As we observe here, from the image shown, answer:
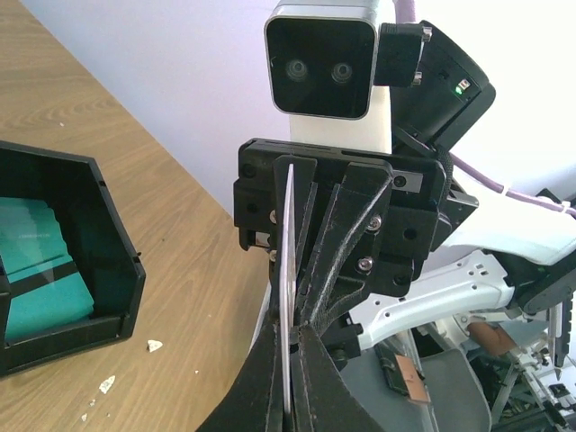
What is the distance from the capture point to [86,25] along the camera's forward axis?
605 millimetres

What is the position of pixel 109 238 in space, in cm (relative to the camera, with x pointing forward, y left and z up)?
(33.8, 17.1, -1.8)

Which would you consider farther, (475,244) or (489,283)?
(489,283)

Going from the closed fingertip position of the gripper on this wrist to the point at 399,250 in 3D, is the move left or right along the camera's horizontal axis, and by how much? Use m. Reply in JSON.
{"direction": "right", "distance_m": 0.054}

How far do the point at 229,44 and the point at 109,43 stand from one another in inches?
8.52

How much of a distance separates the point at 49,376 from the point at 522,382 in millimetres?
3789

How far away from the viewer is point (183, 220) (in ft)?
1.814

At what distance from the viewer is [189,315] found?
44.9cm

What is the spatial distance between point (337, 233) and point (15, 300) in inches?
11.42

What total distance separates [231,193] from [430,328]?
3.309 feet

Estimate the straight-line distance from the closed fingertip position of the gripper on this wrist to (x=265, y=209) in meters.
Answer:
0.088

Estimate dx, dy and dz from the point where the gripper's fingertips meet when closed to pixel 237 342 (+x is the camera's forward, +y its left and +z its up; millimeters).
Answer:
(393, 69, -136)

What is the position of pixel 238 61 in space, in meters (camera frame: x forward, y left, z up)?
(0.604, 0.084, 0.272)

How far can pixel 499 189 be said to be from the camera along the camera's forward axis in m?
0.337

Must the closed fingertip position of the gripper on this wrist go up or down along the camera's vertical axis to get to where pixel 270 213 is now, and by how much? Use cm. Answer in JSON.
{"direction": "up", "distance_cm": 3.7}

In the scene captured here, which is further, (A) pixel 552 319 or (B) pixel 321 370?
(A) pixel 552 319

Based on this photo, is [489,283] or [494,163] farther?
[494,163]

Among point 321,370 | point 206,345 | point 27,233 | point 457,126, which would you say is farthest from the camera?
point 206,345

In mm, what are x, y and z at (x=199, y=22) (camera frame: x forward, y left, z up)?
(585, 146, 330)

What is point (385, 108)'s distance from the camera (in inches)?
5.99

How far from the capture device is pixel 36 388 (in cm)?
27.7

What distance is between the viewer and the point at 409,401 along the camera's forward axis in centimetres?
80.3

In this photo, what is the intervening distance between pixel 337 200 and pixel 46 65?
1.892 feet

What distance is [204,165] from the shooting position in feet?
2.254

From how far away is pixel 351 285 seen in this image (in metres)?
0.149

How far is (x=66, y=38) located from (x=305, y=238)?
0.706 m

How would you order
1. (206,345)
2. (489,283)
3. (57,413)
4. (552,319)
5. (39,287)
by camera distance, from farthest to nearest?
(552,319)
(206,345)
(489,283)
(39,287)
(57,413)
